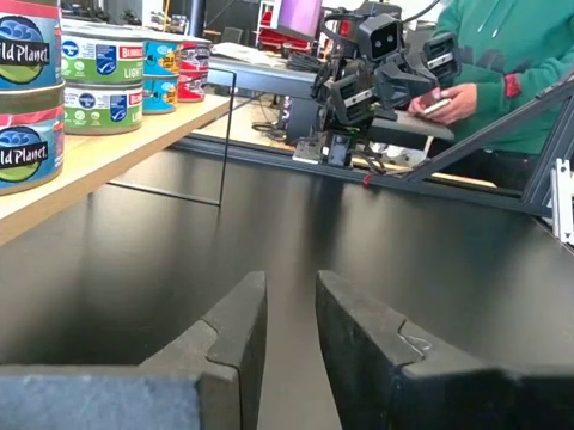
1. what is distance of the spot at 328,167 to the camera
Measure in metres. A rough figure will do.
The depth is 0.78 m.
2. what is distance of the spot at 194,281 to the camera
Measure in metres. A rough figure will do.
The depth is 0.39 m.
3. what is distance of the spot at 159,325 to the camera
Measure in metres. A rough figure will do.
The depth is 0.33 m.
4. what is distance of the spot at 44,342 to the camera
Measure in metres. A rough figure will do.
The depth is 0.29 m.
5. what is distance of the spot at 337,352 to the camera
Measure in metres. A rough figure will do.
The depth is 0.08 m.
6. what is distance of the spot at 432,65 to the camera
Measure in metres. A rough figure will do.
The depth is 0.57 m.
